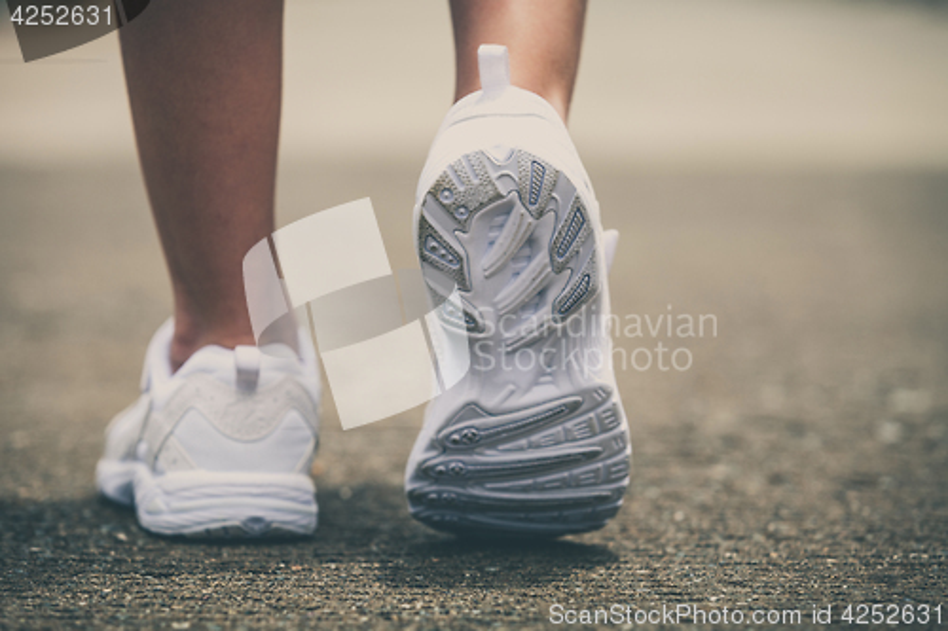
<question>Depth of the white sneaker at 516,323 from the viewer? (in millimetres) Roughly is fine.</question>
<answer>645</answer>
